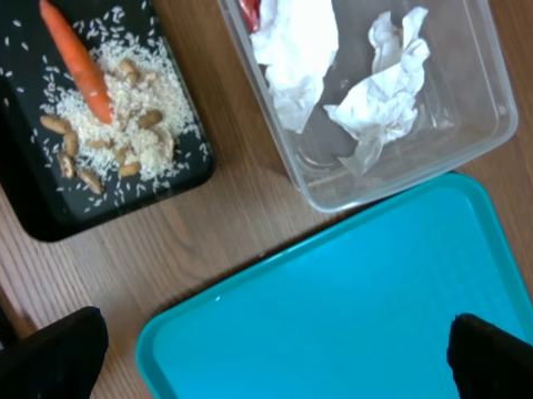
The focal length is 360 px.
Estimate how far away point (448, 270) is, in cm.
40.8
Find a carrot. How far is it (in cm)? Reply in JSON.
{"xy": [86, 72], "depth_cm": 32.1}
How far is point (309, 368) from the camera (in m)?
0.40
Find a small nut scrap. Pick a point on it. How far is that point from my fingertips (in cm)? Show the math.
Where the fingertips would meet: pixel (276, 328), depth ≈ 9.5 cm
Small nut scrap: pixel (53, 123), depth ≈ 34.2 cm
Forward = object depth - fingertip depth = 34.2 - 9.5 = 24.7 cm
Right of the fingertips ≈ -21.5 cm
Down from the fingertips ≈ -10.8 cm
Straight-line distance = √(forward² + right² + down²) = √(24.7² + (-21.5)² + (-10.8)²) = 34.5 cm
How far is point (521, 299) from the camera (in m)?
0.41
